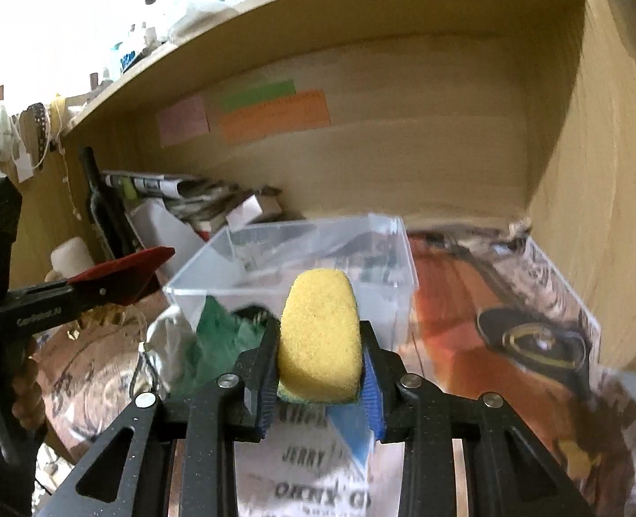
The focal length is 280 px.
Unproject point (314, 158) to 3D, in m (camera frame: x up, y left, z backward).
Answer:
(0.165, 0.005, -0.434)

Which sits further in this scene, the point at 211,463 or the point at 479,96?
the point at 479,96

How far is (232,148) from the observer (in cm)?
46.8

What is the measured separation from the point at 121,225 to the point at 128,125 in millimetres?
298

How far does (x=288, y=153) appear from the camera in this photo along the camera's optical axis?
0.444 meters

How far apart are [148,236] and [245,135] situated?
0.245 m

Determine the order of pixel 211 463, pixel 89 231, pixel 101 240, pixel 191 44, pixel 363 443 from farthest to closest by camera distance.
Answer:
pixel 89 231 → pixel 101 240 → pixel 191 44 → pixel 363 443 → pixel 211 463

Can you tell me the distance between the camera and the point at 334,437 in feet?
0.567

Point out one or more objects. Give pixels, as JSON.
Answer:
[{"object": "clear rectangular plastic box", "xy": [306, 256]}]

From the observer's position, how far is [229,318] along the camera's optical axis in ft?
0.639

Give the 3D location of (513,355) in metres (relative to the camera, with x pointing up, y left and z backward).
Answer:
(-0.090, -0.183, -0.198)

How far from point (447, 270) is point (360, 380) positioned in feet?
0.984

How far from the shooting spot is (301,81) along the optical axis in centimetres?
37.1

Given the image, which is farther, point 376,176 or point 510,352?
point 376,176

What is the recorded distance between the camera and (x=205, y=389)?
0.068 metres

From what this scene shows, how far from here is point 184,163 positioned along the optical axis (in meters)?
0.513

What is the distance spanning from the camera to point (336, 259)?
41.0cm

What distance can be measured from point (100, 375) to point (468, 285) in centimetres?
47.4
